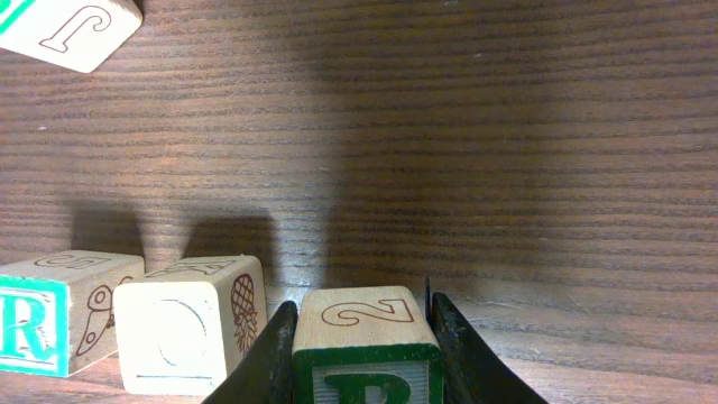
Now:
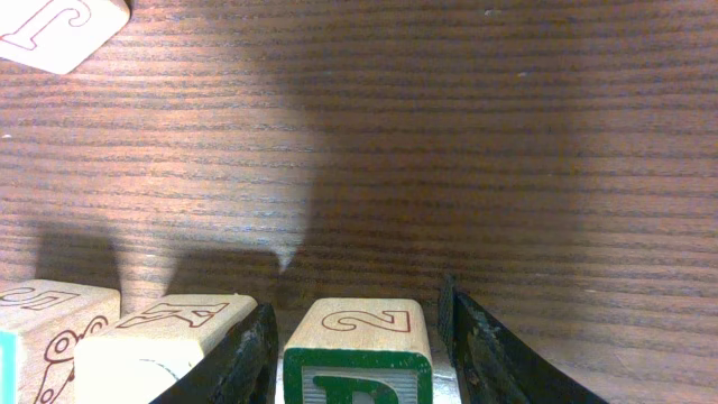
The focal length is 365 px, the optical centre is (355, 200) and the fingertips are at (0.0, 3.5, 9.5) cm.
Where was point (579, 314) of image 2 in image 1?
[534, 259]
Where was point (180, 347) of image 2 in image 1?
[197, 287]
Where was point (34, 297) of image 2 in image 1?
[74, 261]
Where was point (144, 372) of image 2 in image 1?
[170, 311]
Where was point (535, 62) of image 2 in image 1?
[488, 43]
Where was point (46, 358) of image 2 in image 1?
[89, 306]
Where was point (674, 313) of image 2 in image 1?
[614, 254]
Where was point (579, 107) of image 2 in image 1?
[527, 81]
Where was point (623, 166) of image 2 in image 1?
[567, 130]
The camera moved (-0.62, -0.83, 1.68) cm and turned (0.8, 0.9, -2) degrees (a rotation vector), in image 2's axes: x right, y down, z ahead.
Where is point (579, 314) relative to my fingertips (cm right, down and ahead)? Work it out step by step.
Match in image 1: (534, 259)
Lens distortion: small
With the camera's turn undone = (534, 259) rotated by (-0.8, -0.9, 2) degrees = (525, 270)
Shift in x = 525 - 579 = -54 px
Pixels from centre = 525 - 355 = 170 px
Depth = (focal length * move right - pixels from centre * move ahead) / shift = (365 * (-0.62) - 170 * 1.68) / (-54) = (-226.3 - 285.6) / (-54) = -511.9 / (-54) = 9.5 cm
Right of the camera = (x - centre x) * depth / focal length = (579 - 355) * 9.5 / 365 = 5.8 cm
Down from the camera = (y - centre y) * depth / focal length = (314 - 200) * 9.5 / 365 = 3.0 cm
Offset = (right, down, depth) - fingertips = (5.8, 3.0, 9.5) - (0.0, 3.5, 9.5) = (5.8, -0.5, 0.0) cm
Would the fingertips close on that exact spot? no
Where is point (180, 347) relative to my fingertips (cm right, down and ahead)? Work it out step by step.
Match in image 1: (197, 287)
Lens distortion: small
With the camera's turn undone = (197, 287) rotated by (-0.8, -0.9, 2) degrees = (187, 287)
Shift in y = 287 - 347 = -60 px
Pixels from centre = 287 - 200 = 87 px
Depth = (focal length * move down - pixels from centre * move ahead) / shift = (365 * (-0.83) - 87 * 1.68) / (-60) = (-302.95 - 146.16) / (-60) = -449.11 / (-60) = 7.5 cm
Right of the camera = (x - centre x) * depth / focal length = (180 - 355) * 7.5 / 365 = -3.6 cm
Down from the camera = (y - centre y) * depth / focal length = (347 - 200) * 7.5 / 365 = 3.0 cm
Offset = (right, down, depth) - fingertips = (-3.6, 3.0, 7.5) - (0.0, 3.5, 9.5) = (-3.6, -0.5, -2.0) cm
Would the fingertips close on that exact spot? maybe
